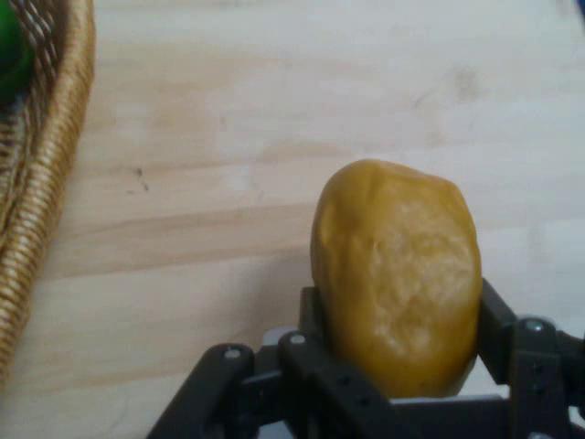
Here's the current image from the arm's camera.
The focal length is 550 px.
Question: Depth difference? the spot at pixel x=427, y=80 vs. the potato at x=397, y=274. No need to be exact.
Answer: 0.16 m

Question: Find the distance between the spot at pixel x=258, y=185 and the camera. No need to be exact.
Answer: 0.27 m

Question: Can you tell if the spot at pixel x=90, y=382 is closer to the camera than the spot at pixel x=480, y=118? (yes/no)
Answer: Yes

Question: What depth does the camera see the spot at pixel x=8, y=140 at? No need to be exact.
Answer: 0.26 m

Question: I'd like to know how much farther the spot at pixel x=244, y=211 is than the spot at pixel x=181, y=416 from where the camera is. No need to be exact.
Answer: 0.16 m

